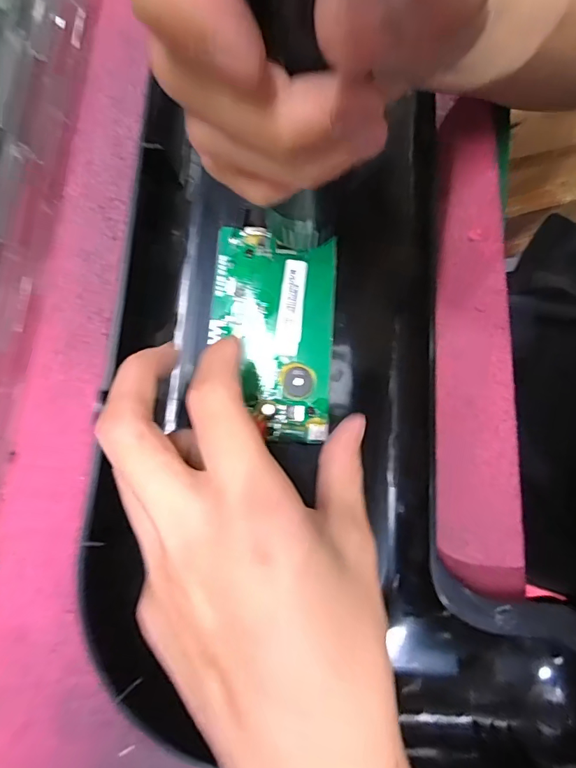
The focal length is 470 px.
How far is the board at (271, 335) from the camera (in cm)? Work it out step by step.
Opposite edges: (277, 244), (266, 436)
Real span ≈ 9.5 cm
Span in pixels = √((277 − 266)² + (436 − 244)²) = 192 px
Distance from the camera = focal length × real span / span in pixels = 470 × 9.5 / 192 = 23.3 cm
